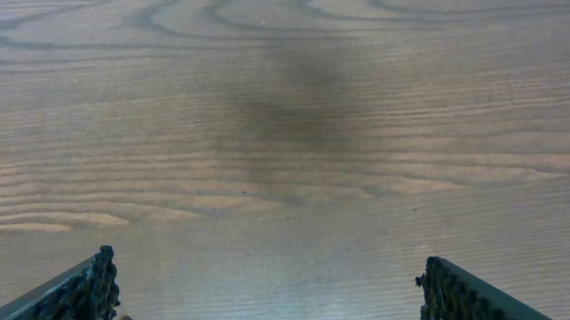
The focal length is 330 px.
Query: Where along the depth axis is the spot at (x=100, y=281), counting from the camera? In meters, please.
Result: Around 0.088 meters.
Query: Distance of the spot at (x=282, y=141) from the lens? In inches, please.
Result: Around 13.9 inches.
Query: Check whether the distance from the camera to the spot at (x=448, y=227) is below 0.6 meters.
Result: Yep.
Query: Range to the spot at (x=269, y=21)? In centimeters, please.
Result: Around 39.9 centimeters.
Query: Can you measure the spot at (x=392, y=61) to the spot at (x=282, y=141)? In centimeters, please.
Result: Around 16.1 centimeters.
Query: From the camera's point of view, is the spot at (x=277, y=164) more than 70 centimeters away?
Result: Nope.
